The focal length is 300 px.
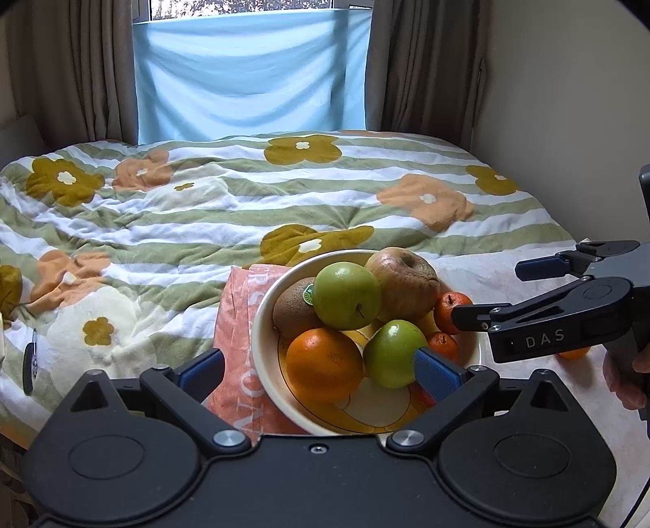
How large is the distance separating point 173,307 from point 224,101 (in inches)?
44.98

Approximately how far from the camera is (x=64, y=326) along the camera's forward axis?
43.8 centimetres

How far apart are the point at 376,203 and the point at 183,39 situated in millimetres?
1179

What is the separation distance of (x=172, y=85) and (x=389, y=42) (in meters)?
1.019

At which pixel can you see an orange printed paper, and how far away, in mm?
[235, 316], 279 mm

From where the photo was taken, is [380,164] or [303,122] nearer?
[380,164]

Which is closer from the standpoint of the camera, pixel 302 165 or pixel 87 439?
pixel 87 439

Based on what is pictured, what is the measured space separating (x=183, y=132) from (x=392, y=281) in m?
1.452

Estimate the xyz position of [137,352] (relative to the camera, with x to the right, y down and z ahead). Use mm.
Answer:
(-314, 121, 444)

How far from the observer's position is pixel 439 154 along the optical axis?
3.437 ft

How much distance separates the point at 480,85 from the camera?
1.067 meters

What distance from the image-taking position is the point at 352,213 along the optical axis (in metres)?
0.766

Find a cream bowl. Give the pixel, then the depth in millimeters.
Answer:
(264,325), 247 millimeters

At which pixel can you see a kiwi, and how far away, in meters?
(291, 312), 0.252 meters

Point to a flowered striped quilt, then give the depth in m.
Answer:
(203, 211), 0.748 m

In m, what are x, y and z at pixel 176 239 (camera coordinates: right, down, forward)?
(-0.349, -0.104, 0.676)

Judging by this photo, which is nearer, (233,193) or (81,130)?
(233,193)

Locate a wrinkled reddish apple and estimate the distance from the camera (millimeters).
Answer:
[402, 284], 241 millimeters

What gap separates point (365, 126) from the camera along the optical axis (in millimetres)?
1407

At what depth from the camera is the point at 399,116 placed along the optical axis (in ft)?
4.221

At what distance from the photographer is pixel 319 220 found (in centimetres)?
73.2

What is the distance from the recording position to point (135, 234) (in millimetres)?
696
